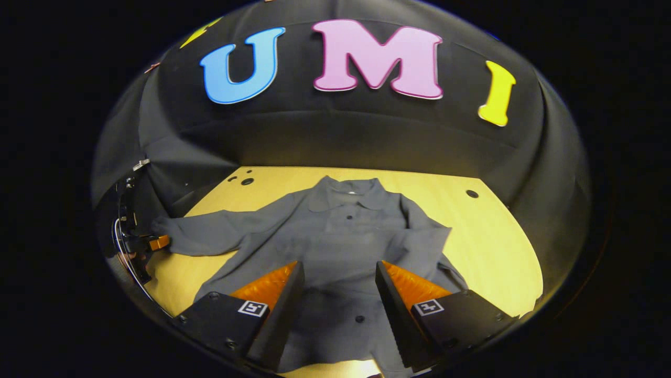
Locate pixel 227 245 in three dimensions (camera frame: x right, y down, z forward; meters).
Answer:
(-0.251, 0.137, 0.314)

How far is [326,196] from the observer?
48.0 centimetres

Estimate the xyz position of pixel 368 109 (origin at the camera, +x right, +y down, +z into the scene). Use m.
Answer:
(0.090, -0.270, 0.421)

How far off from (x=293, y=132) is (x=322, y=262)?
44.9cm

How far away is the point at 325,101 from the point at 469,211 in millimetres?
559

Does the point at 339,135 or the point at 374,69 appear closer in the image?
the point at 374,69

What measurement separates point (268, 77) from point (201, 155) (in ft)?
1.670

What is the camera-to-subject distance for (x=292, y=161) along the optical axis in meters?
0.624

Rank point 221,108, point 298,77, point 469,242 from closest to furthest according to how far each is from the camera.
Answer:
point 469,242 → point 298,77 → point 221,108

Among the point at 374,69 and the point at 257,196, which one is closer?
the point at 374,69

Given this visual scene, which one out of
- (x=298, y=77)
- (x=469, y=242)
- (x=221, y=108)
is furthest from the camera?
(x=221, y=108)

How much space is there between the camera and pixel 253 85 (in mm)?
354

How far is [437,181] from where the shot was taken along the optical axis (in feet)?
1.778

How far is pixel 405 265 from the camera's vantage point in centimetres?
23.7

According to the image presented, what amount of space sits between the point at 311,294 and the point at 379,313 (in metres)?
0.114

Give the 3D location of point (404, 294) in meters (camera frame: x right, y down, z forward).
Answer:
(0.044, 0.074, 0.084)

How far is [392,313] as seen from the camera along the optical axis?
77 millimetres

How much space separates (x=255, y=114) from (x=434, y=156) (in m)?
0.632

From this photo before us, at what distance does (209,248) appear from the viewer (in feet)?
1.004

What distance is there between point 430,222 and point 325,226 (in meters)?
0.248

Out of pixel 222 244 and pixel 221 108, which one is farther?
pixel 221 108

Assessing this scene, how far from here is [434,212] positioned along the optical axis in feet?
1.328

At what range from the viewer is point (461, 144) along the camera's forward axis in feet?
1.462
